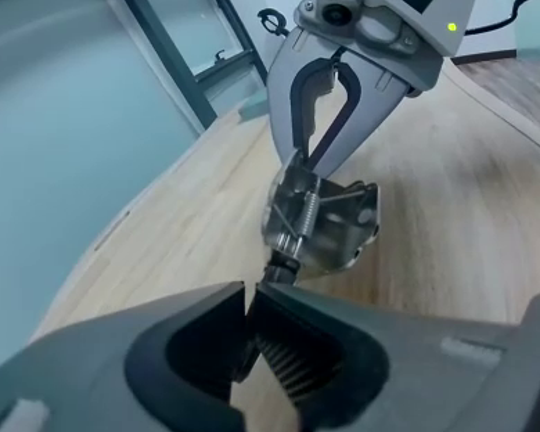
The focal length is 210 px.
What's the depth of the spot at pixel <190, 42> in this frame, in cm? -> Approx. 94.2 cm.
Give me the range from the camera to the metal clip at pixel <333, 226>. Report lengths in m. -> Approx. 0.127 m.
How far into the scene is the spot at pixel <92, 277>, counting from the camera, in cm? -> Approx. 29.9 cm.
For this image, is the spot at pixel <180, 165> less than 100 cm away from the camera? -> Yes.
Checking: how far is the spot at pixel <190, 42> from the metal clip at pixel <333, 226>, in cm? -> Approx. 143.2 cm.
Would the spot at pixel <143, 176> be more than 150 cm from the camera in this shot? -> No.
